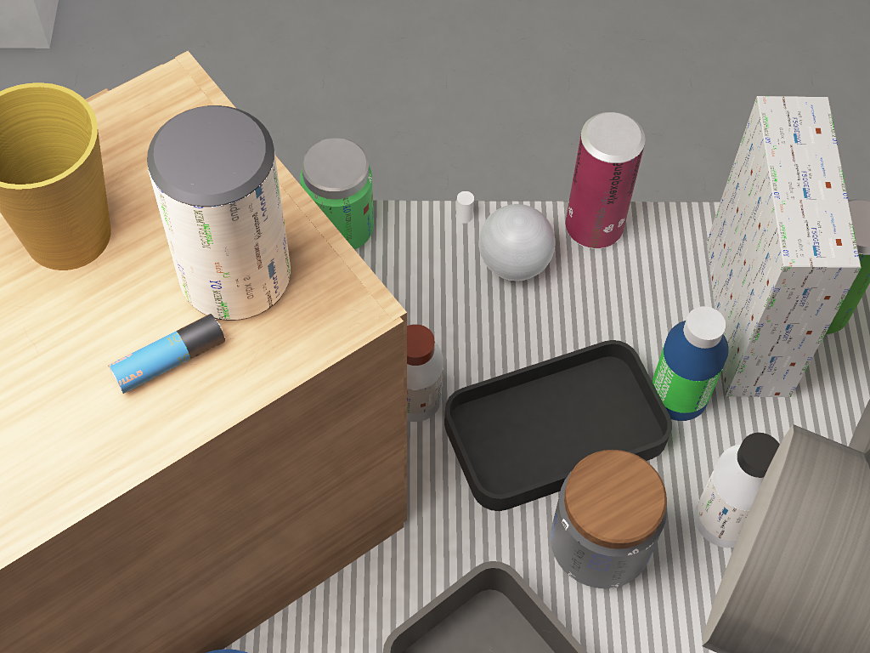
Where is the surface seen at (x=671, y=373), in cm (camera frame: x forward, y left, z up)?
(105.6, -18.8, -3.8)

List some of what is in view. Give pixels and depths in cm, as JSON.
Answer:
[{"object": "battery", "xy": [166, 353], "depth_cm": 74.7}]

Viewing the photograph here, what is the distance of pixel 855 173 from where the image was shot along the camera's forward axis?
6.781 ft

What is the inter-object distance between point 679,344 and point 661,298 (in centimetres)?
14.0

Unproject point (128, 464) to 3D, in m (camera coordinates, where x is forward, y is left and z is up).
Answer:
(0.730, 0.169, -0.076)

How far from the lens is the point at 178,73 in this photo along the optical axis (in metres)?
0.87

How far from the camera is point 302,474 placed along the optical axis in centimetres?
85.2

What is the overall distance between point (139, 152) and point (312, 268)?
0.14 meters

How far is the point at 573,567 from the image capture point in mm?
1013

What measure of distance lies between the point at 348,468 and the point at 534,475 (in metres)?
0.23

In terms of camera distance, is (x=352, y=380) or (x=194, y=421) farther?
(x=352, y=380)

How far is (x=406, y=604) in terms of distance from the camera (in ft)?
3.36

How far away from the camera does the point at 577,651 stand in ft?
3.14

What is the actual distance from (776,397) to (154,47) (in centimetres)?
138.9

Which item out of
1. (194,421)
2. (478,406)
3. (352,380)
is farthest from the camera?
(478,406)

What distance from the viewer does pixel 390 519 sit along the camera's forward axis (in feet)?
3.36

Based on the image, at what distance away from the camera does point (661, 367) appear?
1071 millimetres

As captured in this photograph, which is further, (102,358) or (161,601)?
(161,601)
